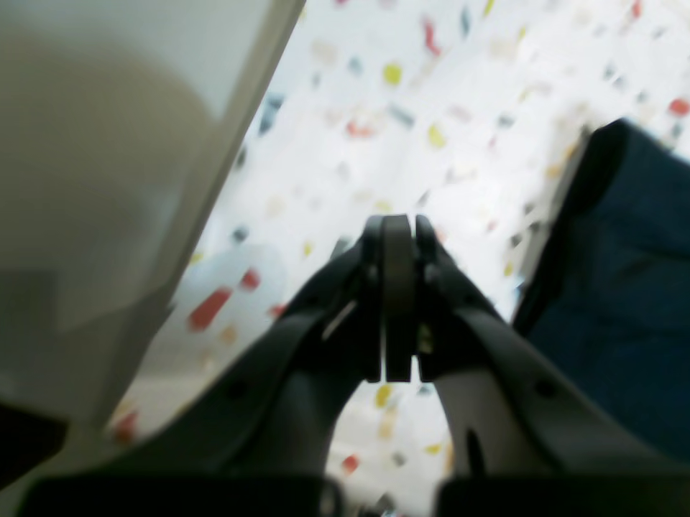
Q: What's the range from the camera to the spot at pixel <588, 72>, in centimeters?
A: 20.6
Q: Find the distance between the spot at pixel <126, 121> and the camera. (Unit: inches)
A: 7.2
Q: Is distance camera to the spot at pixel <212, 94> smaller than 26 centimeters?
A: Yes.
